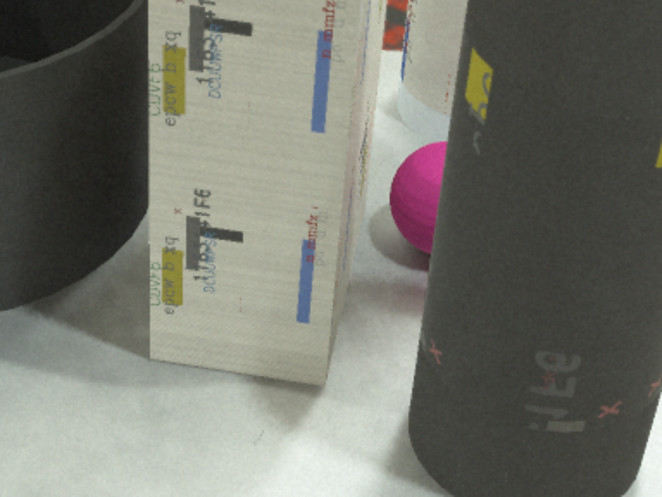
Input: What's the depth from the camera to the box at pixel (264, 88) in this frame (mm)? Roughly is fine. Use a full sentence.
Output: The scene depth at the box at pixel (264, 88) is 454 millimeters.
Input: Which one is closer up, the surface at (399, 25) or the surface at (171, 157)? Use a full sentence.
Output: Comparing the surface at (399, 25) and the surface at (171, 157), the smaller distance from the camera belongs to the surface at (171, 157).
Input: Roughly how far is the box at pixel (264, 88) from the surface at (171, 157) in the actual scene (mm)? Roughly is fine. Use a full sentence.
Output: The box at pixel (264, 88) and the surface at (171, 157) are 40 millimeters apart.
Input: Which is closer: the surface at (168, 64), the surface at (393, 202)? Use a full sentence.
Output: Depth-wise, of the surface at (168, 64) and the surface at (393, 202), the nearer is the surface at (168, 64).
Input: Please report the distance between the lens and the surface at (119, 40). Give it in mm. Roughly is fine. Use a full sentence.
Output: The surface at (119, 40) sits 514 millimeters from the camera.
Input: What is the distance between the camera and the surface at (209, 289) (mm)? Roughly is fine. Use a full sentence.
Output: From the lens, the surface at (209, 289) is about 505 millimeters away.
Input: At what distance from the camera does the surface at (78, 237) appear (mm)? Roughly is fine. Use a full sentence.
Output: The surface at (78, 237) lies at roughly 545 millimeters from the camera.
